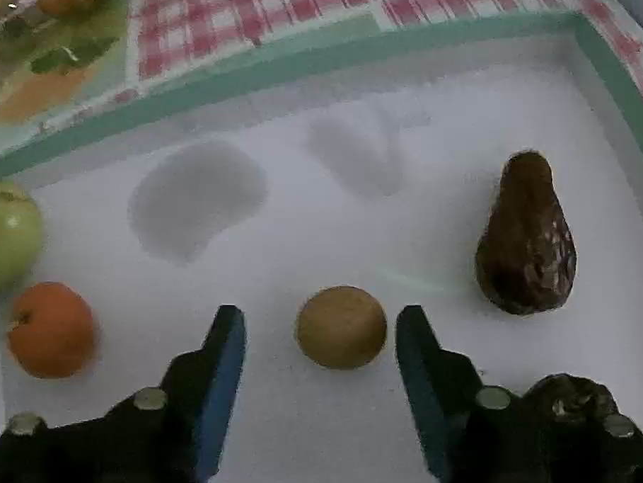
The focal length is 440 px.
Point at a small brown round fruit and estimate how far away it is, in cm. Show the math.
Location: (340, 325)
Edge pixels: (341, 286), (341, 369)
Size in the image = 369 - 286 = 83 px
Real size ≈ 2.5 cm
Depth = focal length × real size / size in the image = 440 × 2.5 / 83 = 13.3 cm
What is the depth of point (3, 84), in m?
0.23
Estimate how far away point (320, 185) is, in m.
0.16
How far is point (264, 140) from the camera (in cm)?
17.5
